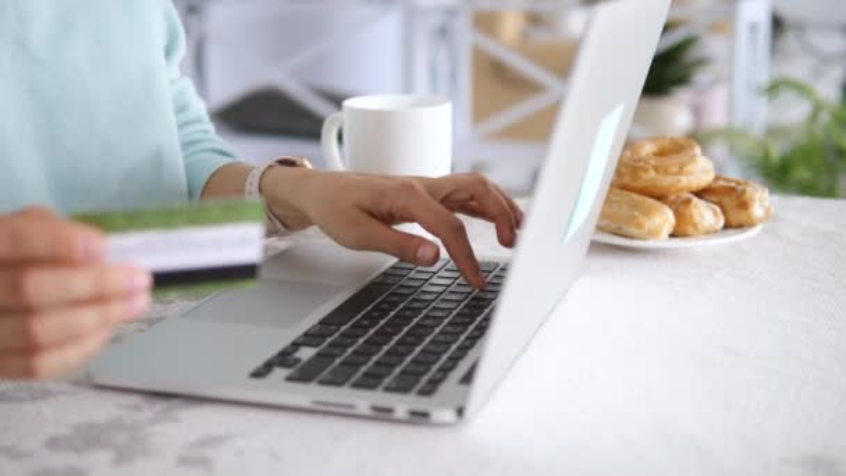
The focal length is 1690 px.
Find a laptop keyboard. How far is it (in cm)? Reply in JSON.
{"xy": [395, 333], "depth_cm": 108.9}
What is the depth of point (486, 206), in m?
1.238
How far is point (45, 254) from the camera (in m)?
0.901
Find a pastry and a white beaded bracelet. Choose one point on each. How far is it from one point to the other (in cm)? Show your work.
Pastry: at (664, 167), depth ≈ 137.1 cm
White beaded bracelet: at (256, 189), depth ≈ 131.6 cm
Difference in the image plane ≈ 32.7 cm
Depth difference = 137.1 - 131.6 = 5.5 cm
Straight-line distance = √(difference in the image plane² + depth difference²) = √(32.7² + 5.5²) = 33.2 cm
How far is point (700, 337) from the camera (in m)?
1.137
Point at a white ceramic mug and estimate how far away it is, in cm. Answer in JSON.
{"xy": [391, 135], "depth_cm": 132.9}
